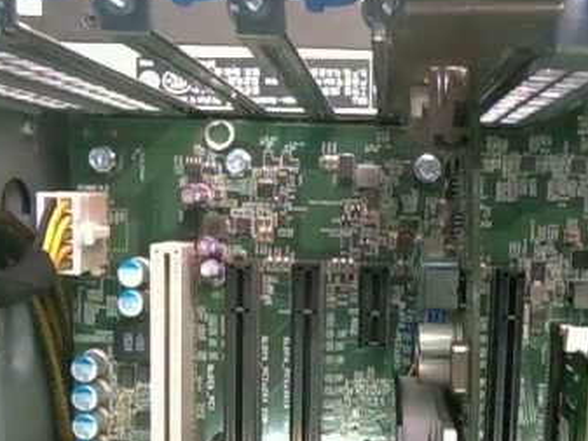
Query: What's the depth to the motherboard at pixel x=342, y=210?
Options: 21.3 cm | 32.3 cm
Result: 21.3 cm
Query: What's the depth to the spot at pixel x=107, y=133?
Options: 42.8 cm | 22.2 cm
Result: 22.2 cm
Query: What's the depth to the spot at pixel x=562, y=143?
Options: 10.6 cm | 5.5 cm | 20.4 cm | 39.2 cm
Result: 20.4 cm
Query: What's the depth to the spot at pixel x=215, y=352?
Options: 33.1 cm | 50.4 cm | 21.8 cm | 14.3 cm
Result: 21.8 cm
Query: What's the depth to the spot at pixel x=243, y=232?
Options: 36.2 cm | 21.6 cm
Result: 21.6 cm
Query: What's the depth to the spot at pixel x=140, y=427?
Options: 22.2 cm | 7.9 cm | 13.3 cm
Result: 22.2 cm
